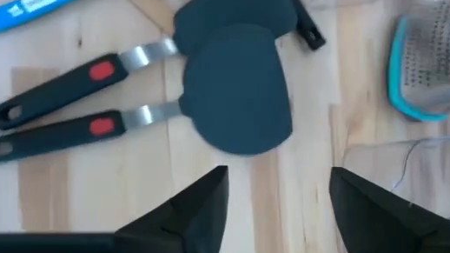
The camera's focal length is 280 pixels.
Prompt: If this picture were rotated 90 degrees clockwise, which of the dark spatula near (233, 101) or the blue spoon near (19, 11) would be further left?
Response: the dark spatula

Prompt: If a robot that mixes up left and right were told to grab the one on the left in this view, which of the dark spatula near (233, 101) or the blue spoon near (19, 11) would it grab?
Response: the dark spatula

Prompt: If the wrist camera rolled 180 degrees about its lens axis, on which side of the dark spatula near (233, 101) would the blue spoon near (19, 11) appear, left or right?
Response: right

